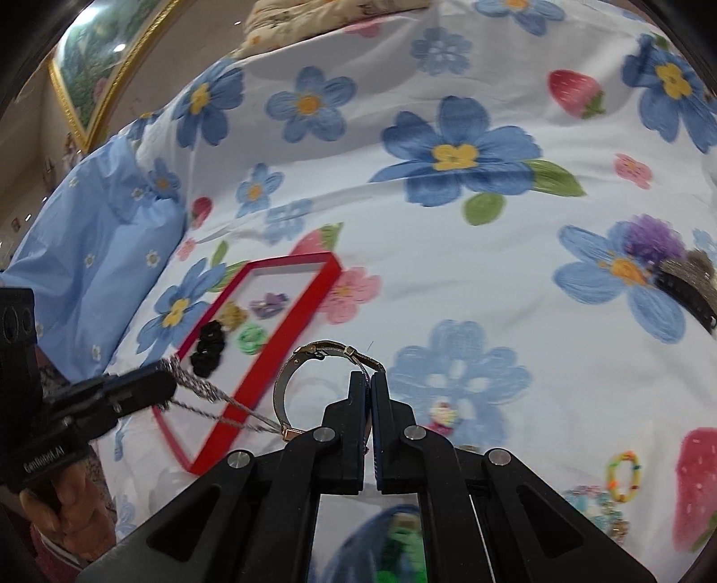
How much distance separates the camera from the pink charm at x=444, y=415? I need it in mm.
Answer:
176 millimetres
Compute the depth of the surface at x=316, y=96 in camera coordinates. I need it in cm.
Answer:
41.1 centimetres
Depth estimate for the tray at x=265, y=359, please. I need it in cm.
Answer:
25.2 centimetres
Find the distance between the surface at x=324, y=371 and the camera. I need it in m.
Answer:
0.245 metres
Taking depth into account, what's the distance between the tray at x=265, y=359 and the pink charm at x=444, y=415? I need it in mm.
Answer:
171 millimetres
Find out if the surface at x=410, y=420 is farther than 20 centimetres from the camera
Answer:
no
